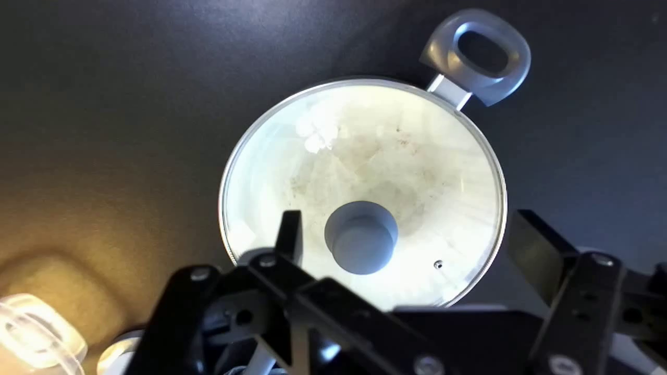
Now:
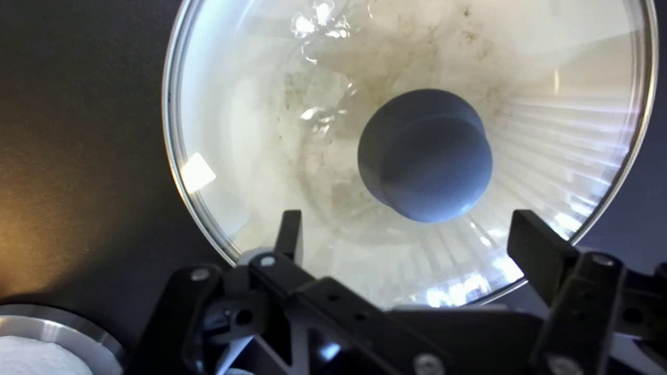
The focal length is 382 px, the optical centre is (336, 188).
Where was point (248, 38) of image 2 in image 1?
[264, 161]
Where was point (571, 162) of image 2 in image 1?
[478, 219]
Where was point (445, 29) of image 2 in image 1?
[386, 141]
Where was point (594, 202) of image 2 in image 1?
[490, 247]
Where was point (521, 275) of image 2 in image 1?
[454, 296]
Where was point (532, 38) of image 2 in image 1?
[444, 139]
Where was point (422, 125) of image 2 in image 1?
[351, 225]
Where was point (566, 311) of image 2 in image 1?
on the gripper
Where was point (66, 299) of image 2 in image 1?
hidden
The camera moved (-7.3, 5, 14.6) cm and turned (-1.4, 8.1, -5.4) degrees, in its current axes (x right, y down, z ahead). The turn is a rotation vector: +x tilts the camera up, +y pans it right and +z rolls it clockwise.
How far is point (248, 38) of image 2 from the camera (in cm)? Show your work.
Match in image 1: (264, 161)
Lens distortion: small
Corrected for the turn = (264, 161) rotated by (1.4, -8.1, 5.4) degrees = (209, 141)
Shift in y = 141 − 38 = 103 px
Pixels from centre = 141 − 188 = -47 px
Depth = (focal length × move down − pixels from centre × move ahead) / shift = (382 × 5 − (-47) × 14.6) / 103 = (1910 − (-686.2)) / 103 = 2596.2 / 103 = 25.2 cm
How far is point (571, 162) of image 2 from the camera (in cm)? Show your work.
Match in image 1: (478, 219)
Lens distortion: small
Corrected for the turn = (478, 219) rotated by (1.4, -8.1, 5.4) degrees = (416, 219)
Shift in x = 416 − 571 = -155 px
Pixels from centre = 416 − 336 = 80 px
Depth = (focal length × move right − pixels from centre × move ahead) / shift = (382 × (-7.3) − 80 × 14.6) / (-155) = (-2788.6 − 1168) / (-155) = -3956.6 / (-155) = 25.5 cm
